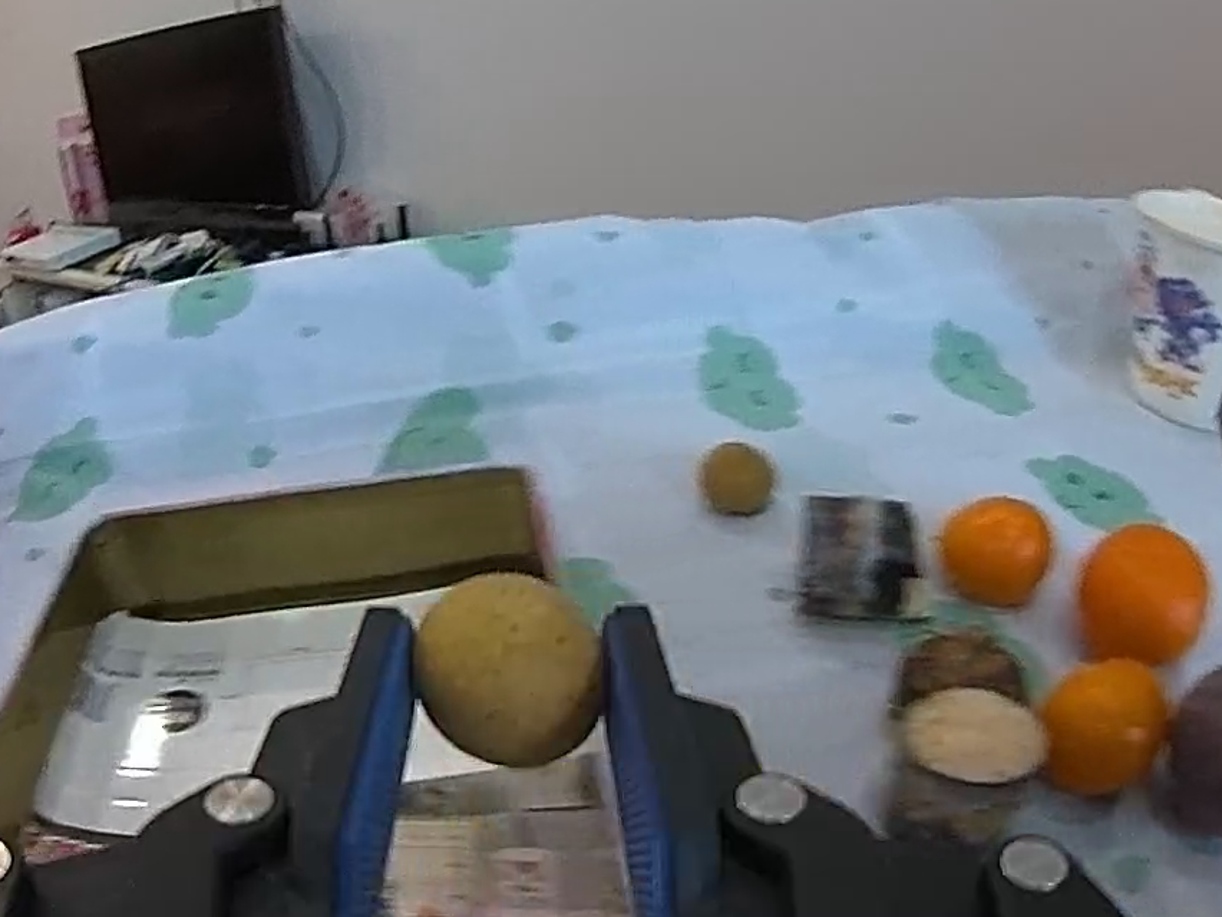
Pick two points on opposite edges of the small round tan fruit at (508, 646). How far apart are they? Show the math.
Real span ≈ 2.6 cm
Edge pixels: (508, 573), (508, 768)
Apparent span = 768 − 573 = 195 px
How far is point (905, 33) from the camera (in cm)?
112.3
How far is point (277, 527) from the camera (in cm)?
27.5
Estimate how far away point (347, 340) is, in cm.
40.2
